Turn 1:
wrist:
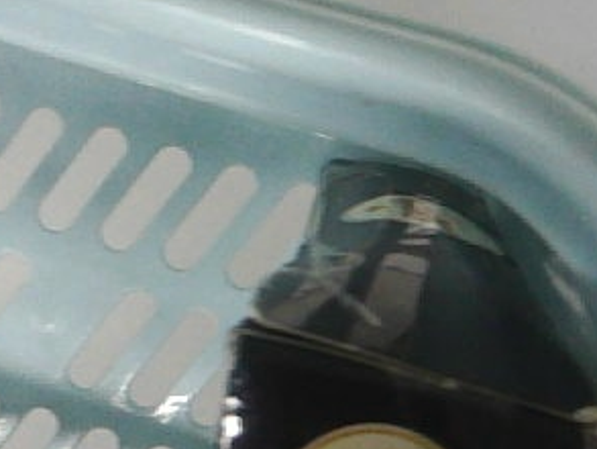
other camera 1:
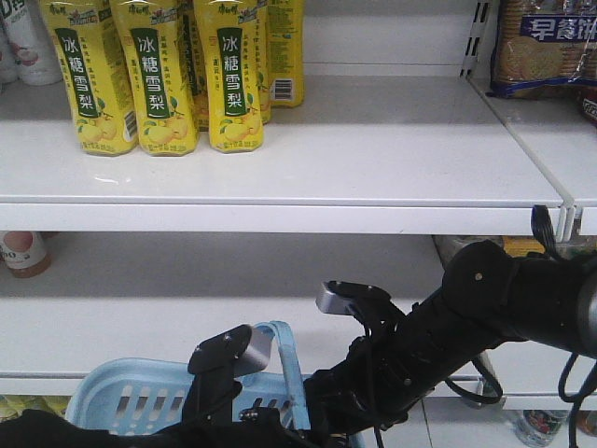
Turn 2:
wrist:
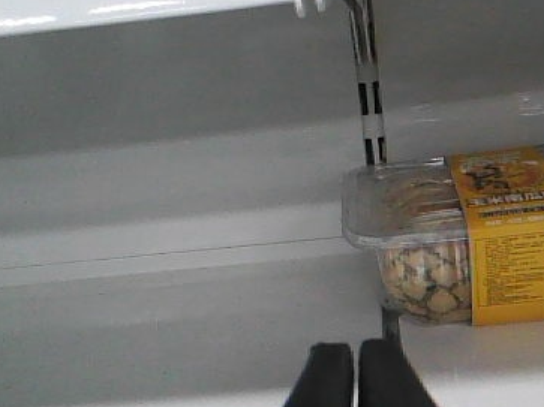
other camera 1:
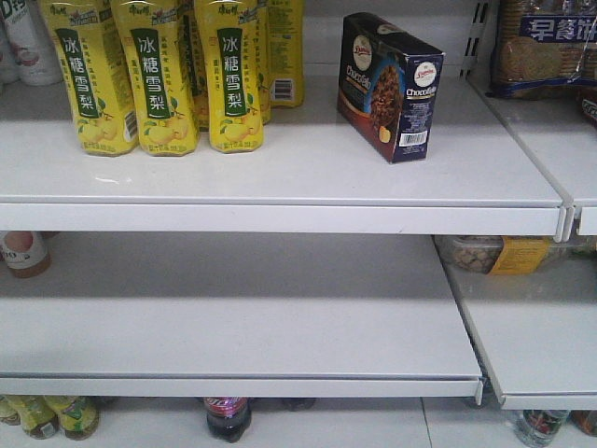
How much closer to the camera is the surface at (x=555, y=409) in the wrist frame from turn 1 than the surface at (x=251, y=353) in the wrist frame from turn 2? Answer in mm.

449 mm

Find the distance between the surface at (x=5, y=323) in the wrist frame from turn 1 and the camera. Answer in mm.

296 mm

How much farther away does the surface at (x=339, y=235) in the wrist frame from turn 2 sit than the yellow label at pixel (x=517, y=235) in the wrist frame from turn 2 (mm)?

206 mm

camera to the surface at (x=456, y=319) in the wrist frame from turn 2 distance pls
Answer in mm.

525 mm

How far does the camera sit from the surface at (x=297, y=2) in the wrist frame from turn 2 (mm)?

245 mm

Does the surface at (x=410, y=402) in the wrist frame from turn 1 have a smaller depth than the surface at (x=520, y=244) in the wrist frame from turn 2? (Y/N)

Y

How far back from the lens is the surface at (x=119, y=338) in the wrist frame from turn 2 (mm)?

613 mm

